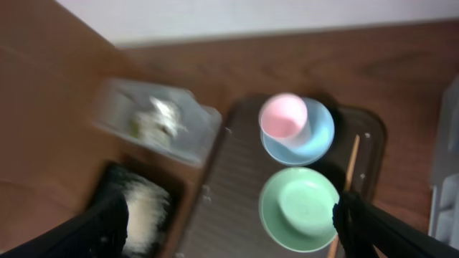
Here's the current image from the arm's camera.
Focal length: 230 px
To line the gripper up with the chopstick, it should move 15.7cm to the right and 23.1cm down.
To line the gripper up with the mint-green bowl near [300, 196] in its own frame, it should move 12.0cm to the right and 19.5cm down.
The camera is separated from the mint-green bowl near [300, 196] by 38.8cm.
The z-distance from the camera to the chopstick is 34.3cm.
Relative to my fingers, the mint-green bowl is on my right.
